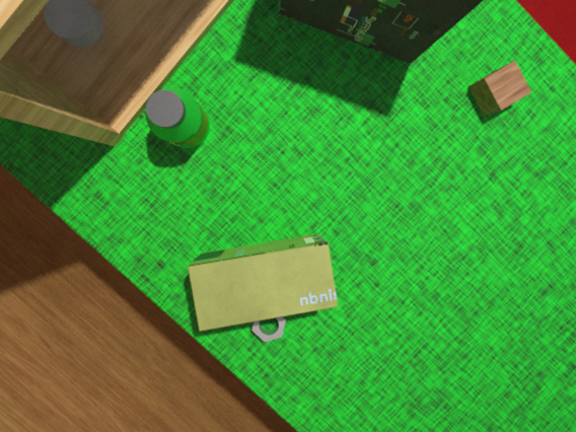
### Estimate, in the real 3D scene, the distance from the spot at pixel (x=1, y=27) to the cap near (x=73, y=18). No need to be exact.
roughly 9 in

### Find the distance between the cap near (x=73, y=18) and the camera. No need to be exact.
roughly 16 in

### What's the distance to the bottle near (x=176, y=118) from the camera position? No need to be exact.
roughly 14 in

